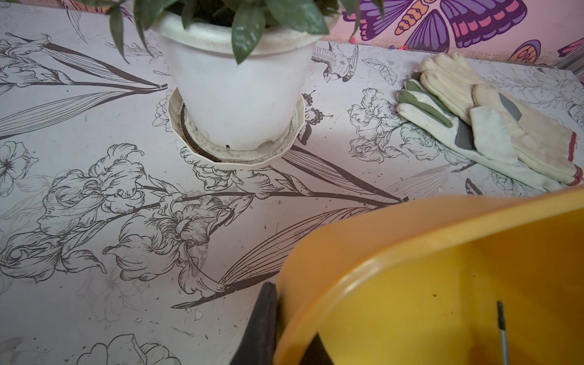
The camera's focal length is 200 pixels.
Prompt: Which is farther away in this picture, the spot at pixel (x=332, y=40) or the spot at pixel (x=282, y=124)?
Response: the spot at pixel (x=332, y=40)

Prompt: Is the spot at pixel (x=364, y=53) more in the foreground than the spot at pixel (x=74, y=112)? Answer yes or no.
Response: no

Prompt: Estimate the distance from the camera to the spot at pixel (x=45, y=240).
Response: 7.3 in

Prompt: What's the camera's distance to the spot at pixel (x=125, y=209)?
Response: 8.1 in

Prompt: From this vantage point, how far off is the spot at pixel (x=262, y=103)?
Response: 7.1 in

